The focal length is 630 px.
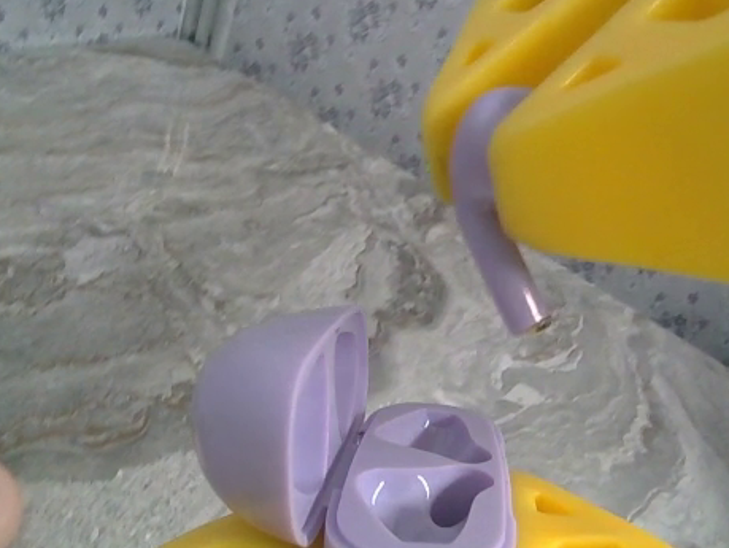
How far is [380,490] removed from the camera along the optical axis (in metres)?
0.071

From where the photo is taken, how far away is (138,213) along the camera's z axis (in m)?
0.435

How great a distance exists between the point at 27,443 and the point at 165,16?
0.598m

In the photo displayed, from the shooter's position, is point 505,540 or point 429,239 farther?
point 429,239

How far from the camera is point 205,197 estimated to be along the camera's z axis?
47.9 cm

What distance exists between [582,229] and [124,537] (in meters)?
0.252

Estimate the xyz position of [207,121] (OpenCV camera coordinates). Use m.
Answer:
(-0.143, -0.139, 0.579)

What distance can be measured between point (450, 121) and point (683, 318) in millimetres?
676

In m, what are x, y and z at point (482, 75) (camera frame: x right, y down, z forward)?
(0.016, -0.027, 0.083)

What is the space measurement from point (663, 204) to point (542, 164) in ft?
0.045

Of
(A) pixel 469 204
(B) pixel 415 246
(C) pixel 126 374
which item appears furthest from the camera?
(B) pixel 415 246

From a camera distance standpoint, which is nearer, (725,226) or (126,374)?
(725,226)

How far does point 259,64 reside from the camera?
2.560 feet

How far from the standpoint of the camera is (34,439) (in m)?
0.279

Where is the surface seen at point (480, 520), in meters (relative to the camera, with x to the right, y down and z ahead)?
(0.012, 0.026, 0.064)

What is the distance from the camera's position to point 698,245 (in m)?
0.066

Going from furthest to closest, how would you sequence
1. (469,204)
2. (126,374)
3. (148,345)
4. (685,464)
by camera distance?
(685,464) → (148,345) → (126,374) → (469,204)

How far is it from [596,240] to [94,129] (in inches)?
19.65

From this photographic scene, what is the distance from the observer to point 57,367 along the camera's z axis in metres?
0.313

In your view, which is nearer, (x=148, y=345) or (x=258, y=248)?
(x=148, y=345)

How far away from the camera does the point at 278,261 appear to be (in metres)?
0.450

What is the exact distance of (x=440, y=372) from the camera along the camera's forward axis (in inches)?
16.46
